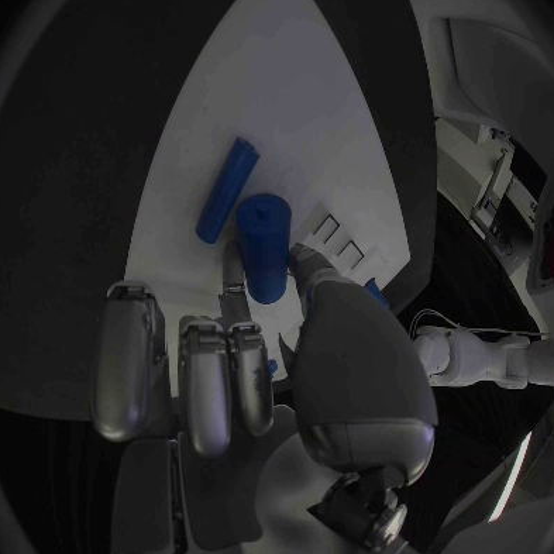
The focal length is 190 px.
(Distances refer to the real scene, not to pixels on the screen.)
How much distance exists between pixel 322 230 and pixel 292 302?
0.09 metres

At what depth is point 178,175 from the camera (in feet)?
0.30

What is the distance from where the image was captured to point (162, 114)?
2.71 inches

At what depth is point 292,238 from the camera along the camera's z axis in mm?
158

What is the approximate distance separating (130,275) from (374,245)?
0.26 meters

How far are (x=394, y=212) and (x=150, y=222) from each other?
0.808 ft

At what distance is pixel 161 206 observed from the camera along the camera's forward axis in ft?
0.31

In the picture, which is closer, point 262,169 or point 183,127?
point 183,127

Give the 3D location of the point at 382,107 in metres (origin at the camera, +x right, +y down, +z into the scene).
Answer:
(0.082, -0.108, 0.115)

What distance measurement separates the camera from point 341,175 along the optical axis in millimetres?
140

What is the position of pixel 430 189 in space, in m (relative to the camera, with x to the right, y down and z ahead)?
(0.223, -0.107, 0.215)

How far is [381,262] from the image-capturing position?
0.858 feet

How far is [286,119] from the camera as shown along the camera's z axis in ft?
0.32

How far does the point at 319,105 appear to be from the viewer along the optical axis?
0.10 metres

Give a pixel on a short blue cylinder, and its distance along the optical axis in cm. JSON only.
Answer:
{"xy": [267, 247], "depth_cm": 10.7}

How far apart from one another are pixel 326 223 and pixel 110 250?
0.517 feet

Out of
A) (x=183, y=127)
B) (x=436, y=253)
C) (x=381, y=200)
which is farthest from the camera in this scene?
(x=436, y=253)

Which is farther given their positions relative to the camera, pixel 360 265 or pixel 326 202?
pixel 360 265
